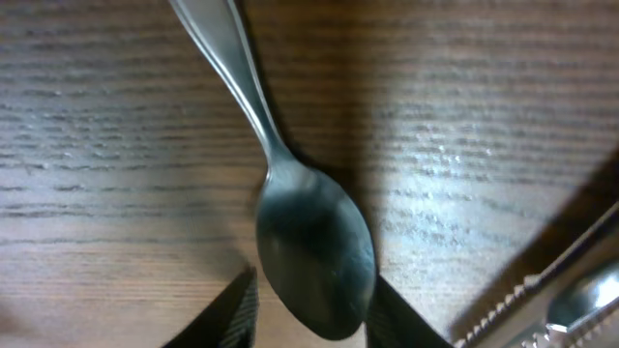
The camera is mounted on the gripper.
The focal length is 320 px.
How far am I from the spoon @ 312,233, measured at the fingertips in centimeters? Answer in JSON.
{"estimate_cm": 2.9}
